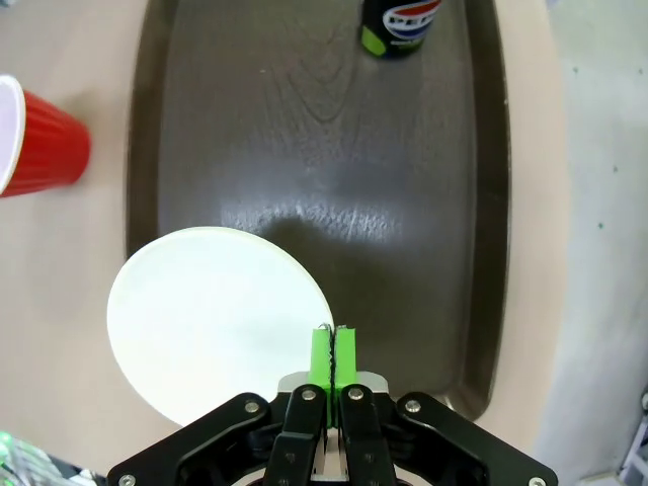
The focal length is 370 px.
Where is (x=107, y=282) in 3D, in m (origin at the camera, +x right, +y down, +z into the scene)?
(-0.193, 0.029, 0.287)

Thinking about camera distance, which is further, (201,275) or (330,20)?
(330,20)

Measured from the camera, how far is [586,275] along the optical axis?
1.135 m

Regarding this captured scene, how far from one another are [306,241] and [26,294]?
0.309 meters

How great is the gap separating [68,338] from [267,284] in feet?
0.937

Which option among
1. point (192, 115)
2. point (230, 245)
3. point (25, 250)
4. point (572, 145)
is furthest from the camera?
point (572, 145)

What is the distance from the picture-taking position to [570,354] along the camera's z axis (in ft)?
3.870

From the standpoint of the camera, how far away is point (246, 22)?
25.3 cm

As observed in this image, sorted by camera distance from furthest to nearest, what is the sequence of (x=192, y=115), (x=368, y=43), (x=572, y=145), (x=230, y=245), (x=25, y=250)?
(x=572, y=145) > (x=25, y=250) > (x=192, y=115) > (x=368, y=43) > (x=230, y=245)

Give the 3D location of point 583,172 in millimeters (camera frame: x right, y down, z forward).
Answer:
(942, -283, 1084)

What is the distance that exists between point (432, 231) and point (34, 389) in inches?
18.00

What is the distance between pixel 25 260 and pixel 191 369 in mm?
286

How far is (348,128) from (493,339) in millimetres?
189

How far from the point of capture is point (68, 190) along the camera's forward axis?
281 mm

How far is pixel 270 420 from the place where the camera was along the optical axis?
0.096 metres

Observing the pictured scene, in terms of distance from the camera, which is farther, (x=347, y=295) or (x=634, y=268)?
(x=634, y=268)

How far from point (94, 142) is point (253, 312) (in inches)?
9.70

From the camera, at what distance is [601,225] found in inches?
43.46

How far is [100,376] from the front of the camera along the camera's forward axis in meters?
0.299

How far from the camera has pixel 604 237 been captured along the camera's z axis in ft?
3.638

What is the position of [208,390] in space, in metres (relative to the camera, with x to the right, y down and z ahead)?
(-0.056, 0.068, 0.163)

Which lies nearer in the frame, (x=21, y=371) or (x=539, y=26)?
(x=539, y=26)

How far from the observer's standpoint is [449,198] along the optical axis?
0.259 m
